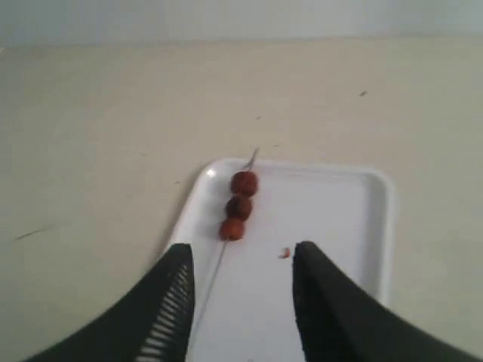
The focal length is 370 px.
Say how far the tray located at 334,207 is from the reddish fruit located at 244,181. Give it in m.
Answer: About 0.088 metres, straight-line.
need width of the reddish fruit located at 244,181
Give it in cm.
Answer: That'd be about 2.6 centimetres.
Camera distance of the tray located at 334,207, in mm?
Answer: Around 346 millimetres.
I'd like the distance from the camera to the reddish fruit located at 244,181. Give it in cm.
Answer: About 36.0 centimetres.
